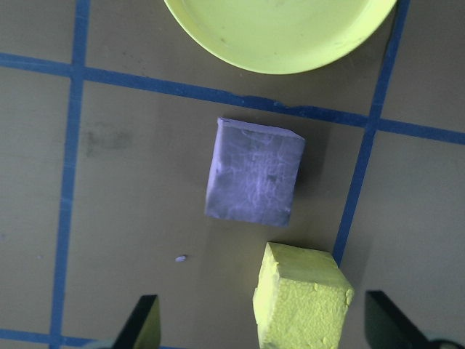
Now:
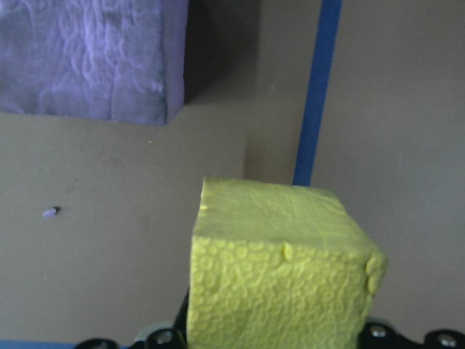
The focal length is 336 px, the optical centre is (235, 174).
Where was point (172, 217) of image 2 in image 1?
[255, 262]
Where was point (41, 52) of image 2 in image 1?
[235, 192]
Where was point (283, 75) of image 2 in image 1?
[330, 184]
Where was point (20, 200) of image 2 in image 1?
[163, 248]
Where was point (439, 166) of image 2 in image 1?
[419, 239]
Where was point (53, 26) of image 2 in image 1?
[243, 181]
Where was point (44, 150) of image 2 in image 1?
[184, 219]
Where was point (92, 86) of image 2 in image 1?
[256, 208]
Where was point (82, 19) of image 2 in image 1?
[257, 179]
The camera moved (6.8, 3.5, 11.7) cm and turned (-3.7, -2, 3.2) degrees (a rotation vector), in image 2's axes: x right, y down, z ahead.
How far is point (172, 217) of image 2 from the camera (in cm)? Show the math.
In image 1: (255, 262)
Lens distortion: small
Corrected for the turn = (255, 262) rotated by (3.7, 2, -3.2) degrees = (271, 238)
Disparity in x = 271 - 172 = 99 px
Pixels from centre = 271 - 235 = 36 px
Depth = (focal length * move right - pixels from centre * move ahead) / disparity = (336 * 6.8 - 36 * 11.7) / 99 = (2284.8 - 421.2) / 99 = 1863.6 / 99 = 18.8 cm
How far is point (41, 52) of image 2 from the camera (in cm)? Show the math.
In image 1: (235, 192)
Lens distortion: small
Corrected for the turn = (235, 192) rotated by (3.7, 2, -3.2) degrees = (247, 170)
Disparity in x = 247 - 41 = 206 px
Pixels from centre = 247 - 235 = 12 px
Depth = (focal length * move right - pixels from centre * move ahead) / disparity = (336 * 6.8 - 12 * 11.7) / 206 = (2284.8 - 140.4) / 206 = 2144.4 / 206 = 10.4 cm
